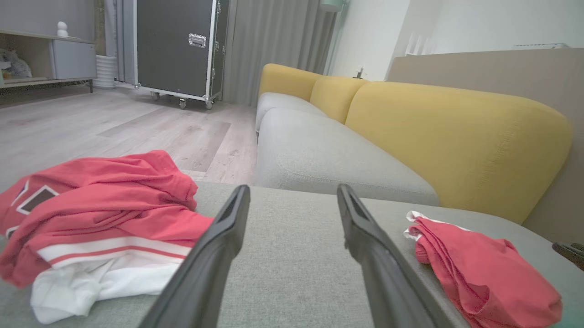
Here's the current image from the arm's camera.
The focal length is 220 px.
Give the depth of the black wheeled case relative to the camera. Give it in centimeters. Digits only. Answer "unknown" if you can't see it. 208.3
